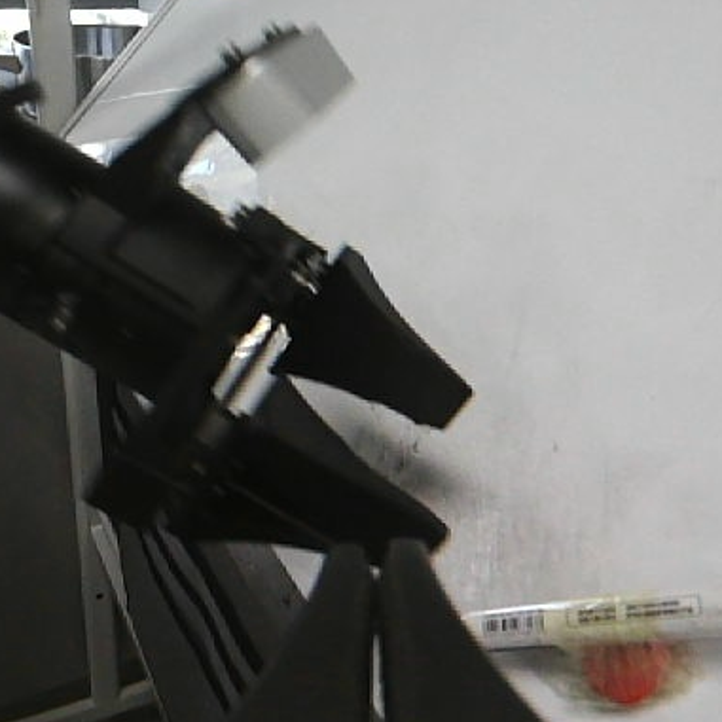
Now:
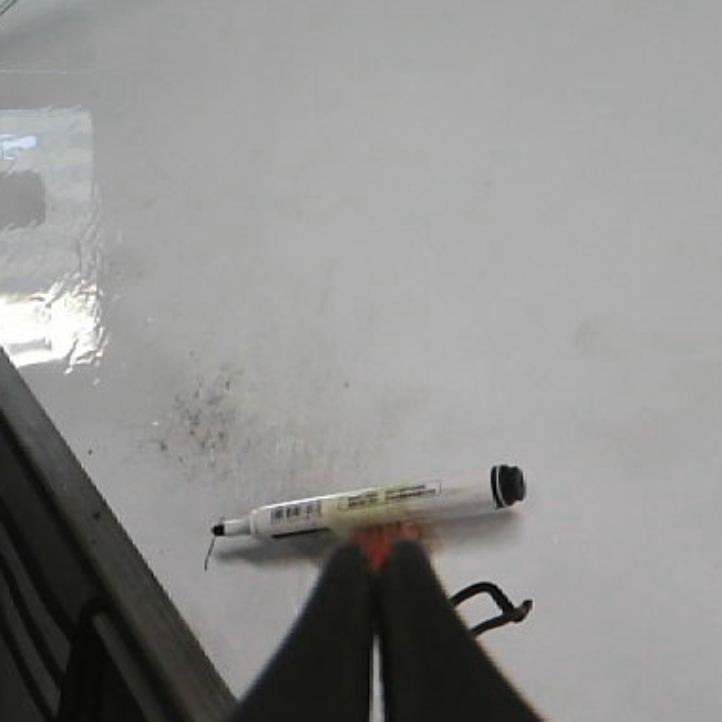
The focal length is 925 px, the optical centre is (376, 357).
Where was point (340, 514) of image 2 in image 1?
[569, 631]
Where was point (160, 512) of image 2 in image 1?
hidden
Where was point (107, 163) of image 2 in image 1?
[265, 187]
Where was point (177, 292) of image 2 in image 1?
hidden
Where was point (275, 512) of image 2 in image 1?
[488, 622]
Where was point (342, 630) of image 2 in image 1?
on the gripper
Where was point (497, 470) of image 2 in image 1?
out of view
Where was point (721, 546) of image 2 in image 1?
out of view
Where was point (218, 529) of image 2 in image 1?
hidden
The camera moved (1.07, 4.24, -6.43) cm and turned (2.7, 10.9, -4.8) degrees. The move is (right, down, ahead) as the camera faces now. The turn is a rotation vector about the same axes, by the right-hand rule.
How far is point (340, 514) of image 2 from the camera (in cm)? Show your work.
Match in image 1: (569, 631)
Lens distortion: small
Corrected for the turn = (569, 631) rotated by (-2.7, -10.9, 4.8) degrees = (367, 681)
Parallax in y = 681 − 514 = 167 px
Pixels from centre = 681 − 357 = 324 px
Depth = (focal length × move down − pixels from centre × move ahead) / parallax = (925 × 4.24 − 324 × (-6.43)) / 167 = (3922 − (-2083.32)) / 167 = 6005.32 / 167 = 36.0 cm
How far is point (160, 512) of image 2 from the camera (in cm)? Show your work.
Match in image 1: hidden, so can't triangulate
Estimated depth ≈ 43.7 cm
